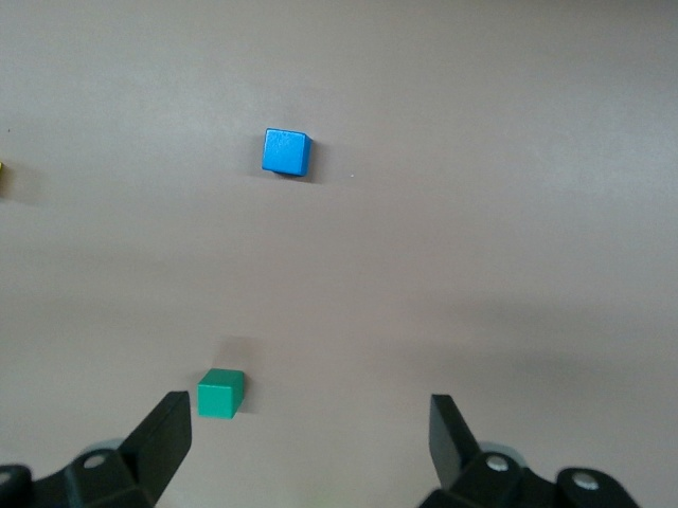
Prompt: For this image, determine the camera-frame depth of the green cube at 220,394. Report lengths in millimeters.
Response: It's roughly 554 millimeters from the lens.

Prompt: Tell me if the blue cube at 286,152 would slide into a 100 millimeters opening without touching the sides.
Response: Yes

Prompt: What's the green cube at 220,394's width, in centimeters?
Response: Probably around 6.3 centimeters.

